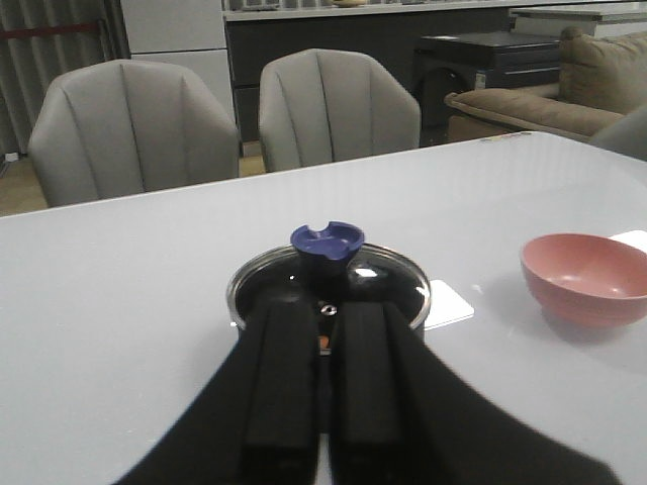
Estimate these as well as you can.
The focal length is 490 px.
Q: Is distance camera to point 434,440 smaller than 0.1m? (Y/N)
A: Y
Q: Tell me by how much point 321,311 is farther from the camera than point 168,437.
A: The front-to-back separation from point 168,437 back to point 321,311 is 0.303m.
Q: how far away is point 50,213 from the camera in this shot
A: The picture puts point 50,213 at a depth of 0.798m.
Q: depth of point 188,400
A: The estimated depth of point 188,400 from the camera is 0.425m.
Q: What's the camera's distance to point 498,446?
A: The depth of point 498,446 is 0.065m.
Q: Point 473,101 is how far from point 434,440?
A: Point 434,440 and point 473,101 sit about 1.918m from each other.
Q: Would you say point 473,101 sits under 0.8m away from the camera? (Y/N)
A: N
